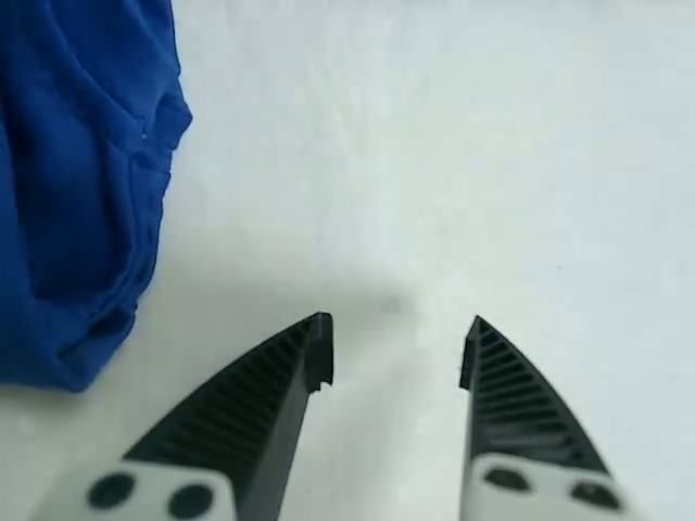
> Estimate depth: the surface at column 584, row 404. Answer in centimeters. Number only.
15
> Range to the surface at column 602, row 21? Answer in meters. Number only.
0.15
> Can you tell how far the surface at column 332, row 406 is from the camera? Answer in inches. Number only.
6
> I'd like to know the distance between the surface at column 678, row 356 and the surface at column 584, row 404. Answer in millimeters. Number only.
36
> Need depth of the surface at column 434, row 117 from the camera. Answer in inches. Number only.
6
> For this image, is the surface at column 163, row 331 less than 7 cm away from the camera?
No
